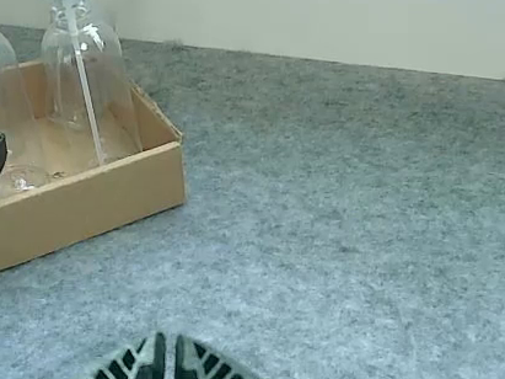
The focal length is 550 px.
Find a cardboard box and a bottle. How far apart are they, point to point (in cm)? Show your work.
Cardboard box: pixel (12, 230), depth ≈ 27.4 cm
Bottle: pixel (89, 89), depth ≈ 29.1 cm
Difference in the image plane ≈ 8.2 cm
Depth difference = 29.1 - 27.4 = 1.7 cm
Total distance = sqrt(difference in the image plane^2 + depth difference^2) = sqrt(8.2^2 + 1.7^2) = 8.4 cm
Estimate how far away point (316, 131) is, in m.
0.364
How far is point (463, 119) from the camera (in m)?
0.360
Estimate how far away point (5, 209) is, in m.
0.264
